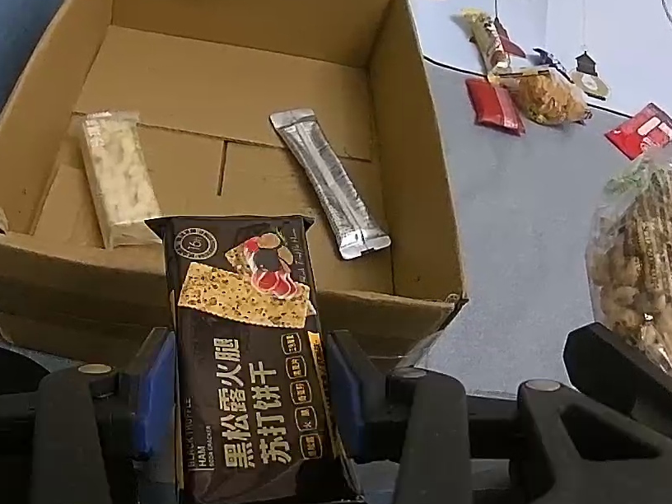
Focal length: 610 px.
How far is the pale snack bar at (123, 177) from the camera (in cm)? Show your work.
Real size ≈ 4.3 cm
Opposite edges: (89, 186), (148, 172)
Size in the image = √((148 − 89)² + (186 − 172)²) = 61 px
Depth = focal length × real size ÷ size in the image = 610 × 4.3 ÷ 61 = 43.0 cm
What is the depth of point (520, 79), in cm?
62.7
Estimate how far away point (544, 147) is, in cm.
60.1
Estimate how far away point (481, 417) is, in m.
0.090
